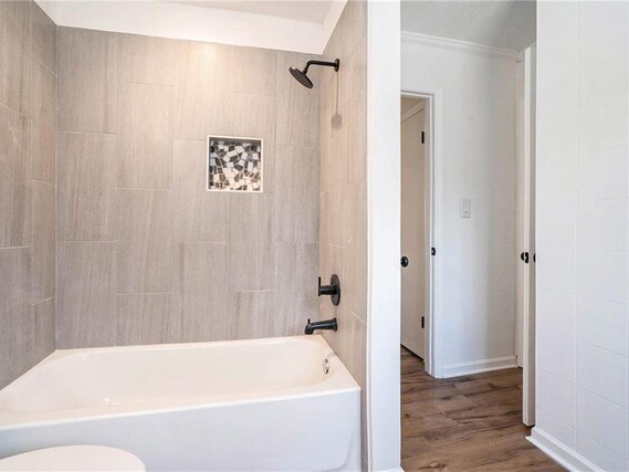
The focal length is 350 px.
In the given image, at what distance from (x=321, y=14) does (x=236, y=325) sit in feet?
6.25

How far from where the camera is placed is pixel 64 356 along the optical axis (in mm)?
1819

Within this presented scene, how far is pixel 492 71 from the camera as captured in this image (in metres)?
2.62

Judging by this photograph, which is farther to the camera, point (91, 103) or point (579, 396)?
point (91, 103)

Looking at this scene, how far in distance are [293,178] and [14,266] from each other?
1.38m

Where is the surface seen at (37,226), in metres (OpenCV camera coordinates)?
(-1.30, -0.05, 1.69)

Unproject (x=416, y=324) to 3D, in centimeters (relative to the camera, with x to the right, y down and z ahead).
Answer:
(87, 76, 293)

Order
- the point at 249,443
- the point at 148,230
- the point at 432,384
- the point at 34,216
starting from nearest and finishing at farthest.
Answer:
the point at 249,443, the point at 34,216, the point at 148,230, the point at 432,384

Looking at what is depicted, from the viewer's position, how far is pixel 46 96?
5.82ft

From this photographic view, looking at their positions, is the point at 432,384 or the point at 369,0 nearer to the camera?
the point at 369,0

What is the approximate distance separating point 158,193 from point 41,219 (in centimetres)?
53

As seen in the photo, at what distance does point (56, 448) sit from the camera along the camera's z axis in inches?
44.8

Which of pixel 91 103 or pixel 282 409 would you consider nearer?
pixel 282 409

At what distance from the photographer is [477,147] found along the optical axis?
2586 millimetres

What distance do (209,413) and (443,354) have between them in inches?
72.8

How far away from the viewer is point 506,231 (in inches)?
105

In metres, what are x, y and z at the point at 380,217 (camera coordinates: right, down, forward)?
(0.27, -0.08, 1.38)

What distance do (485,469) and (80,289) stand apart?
2.21m

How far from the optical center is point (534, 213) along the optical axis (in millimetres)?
1864

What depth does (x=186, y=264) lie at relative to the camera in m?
2.02

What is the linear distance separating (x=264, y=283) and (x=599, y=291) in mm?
1653

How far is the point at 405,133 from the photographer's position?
302 cm

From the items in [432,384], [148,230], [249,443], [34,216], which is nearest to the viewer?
[249,443]
